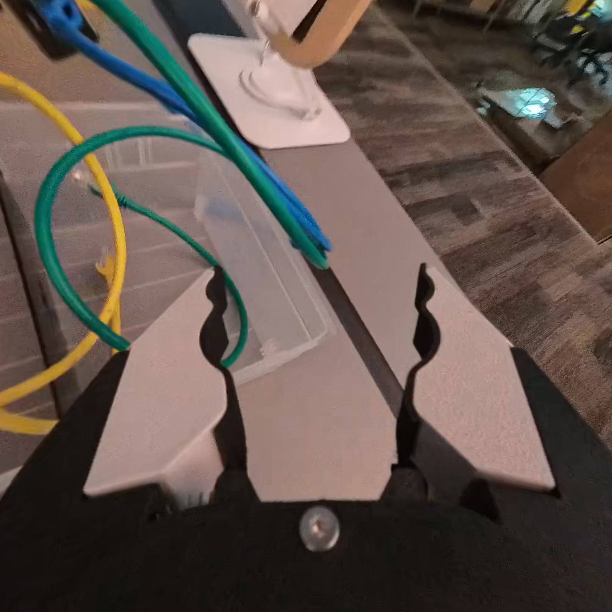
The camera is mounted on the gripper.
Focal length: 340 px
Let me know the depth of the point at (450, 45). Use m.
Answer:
Estimated at 2.940 meters.
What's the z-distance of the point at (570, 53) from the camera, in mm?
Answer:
About 3637 millimeters.
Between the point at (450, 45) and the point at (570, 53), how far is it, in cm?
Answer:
About 195.9 centimeters.
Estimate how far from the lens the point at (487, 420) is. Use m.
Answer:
Around 0.070 meters.
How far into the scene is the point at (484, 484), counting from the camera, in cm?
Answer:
The depth is 6.0 centimeters.
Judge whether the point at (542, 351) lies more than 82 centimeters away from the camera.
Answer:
Yes
